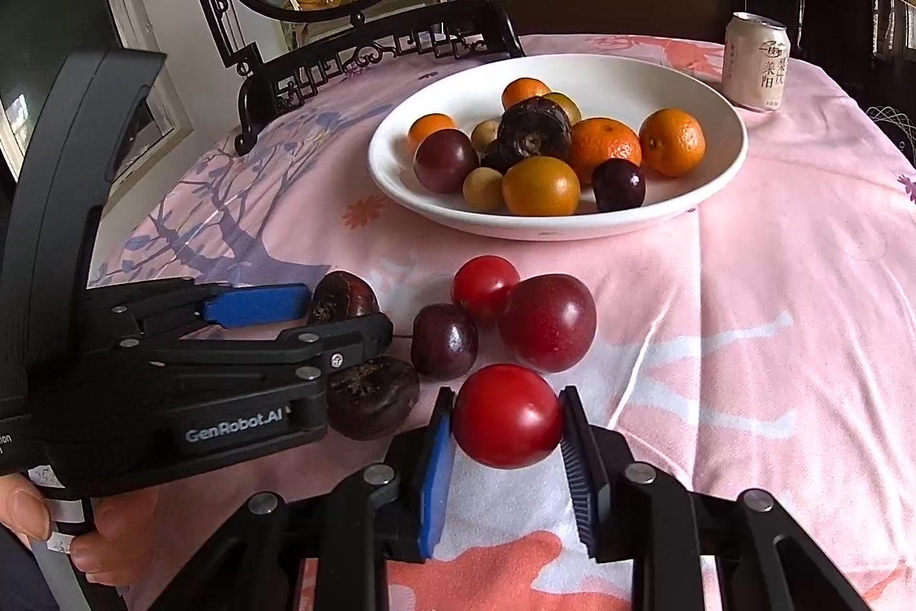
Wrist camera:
Question: Would a depth camera at this viewpoint give the red plum seen at (x=547, y=323) a greater depth reading than the drink can seen at (x=755, y=61)?
a) yes
b) no
Answer: b)

Question: Does nudging the drink can seen at (x=755, y=61) on its right side, as the camera sees it, move it farther or closer, relative to the red plum seen at (x=547, y=323)?
a) farther
b) closer
Answer: b)

Question: With pixel x growing to the right, is the x of the red tomato seen at (x=507, y=417) minus the x of the drink can seen at (x=755, y=61) positive or negative?
a) negative
b) positive
Answer: a)

Question: Is `depth(the drink can seen at (x=755, y=61)) - depth(the red tomato seen at (x=507, y=417))` positive or negative?
a) negative
b) positive
Answer: b)

